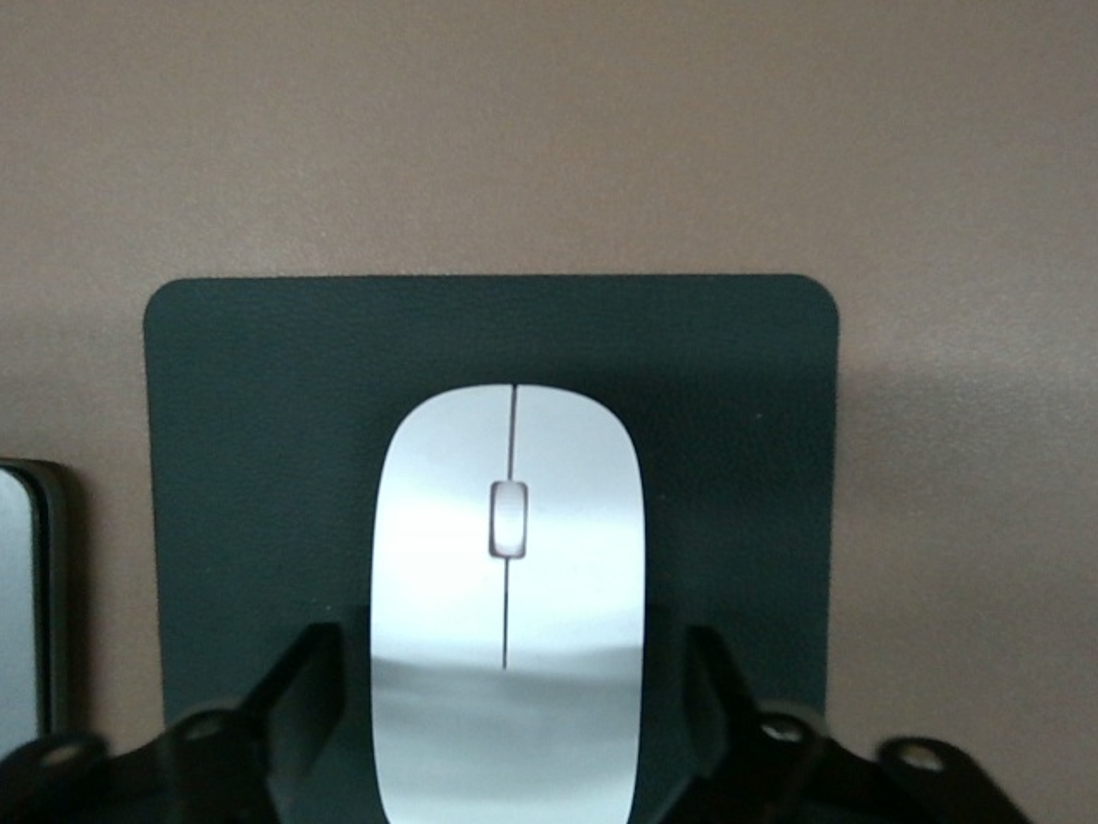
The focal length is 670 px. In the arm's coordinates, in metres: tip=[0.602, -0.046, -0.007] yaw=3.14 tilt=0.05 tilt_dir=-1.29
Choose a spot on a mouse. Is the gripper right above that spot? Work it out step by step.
Mouse: pixel (508, 558)
Where the gripper would land: (512, 670)
Offset right in the picture ≈ 0.001 m
Offset up in the picture ≈ 0.034 m
Picture right, in the arm's axes = (cos(yaw), sin(yaw)) = (cos(3.14), sin(3.14)) = (-1.000, 0.002)
Picture up, in the arm's axes = (-sin(yaw), cos(yaw)) = (-0.002, -1.000)
Move = offset right * picture right + offset up * picture up = 0.001 * (-1.000, 0.002) + 0.034 * (-0.002, -1.000) = (-0.001, -0.034) m
New position = tip + move = (0.602, -0.046) + (-0.001, -0.034) = (0.601, -0.080) m
Length of the move = sqrt((-0.001)^2 + (-0.034)^2) = 0.034 m
Lined up (within 0.02 m)? 0.034 >= 0.02, so no
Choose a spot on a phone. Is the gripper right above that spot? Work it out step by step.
Phone: pixel (31, 498)
Where the gripper would land: (512, 670)
Offset right in the picture ≈ -0.106 m
Offset up in the picture ≈ 0.047 m
Picture right, in the arm's axes = (cos(yaw), sin(yaw)) = (cos(3.14), sin(3.14)) = (-1.000, 0.002)
Picture up, in the arm's axes = (-sin(yaw), cos(yaw)) = (-0.002, -1.000)
Move = offset right * picture right + offset up * picture up = -0.106 * (-1.000, 0.002) + 0.047 * (-0.002, -1.000) = (0.106, -0.047) m
New position = tip + move = (0.602, -0.046) + (0.106, -0.047) = (0.708, -0.093) m
Length of the move = sqrt(0.106^2 + (-0.047)^2) = 0.116 m
Lined up (within 0.02 m)? 0.116 >= 0.02, so no
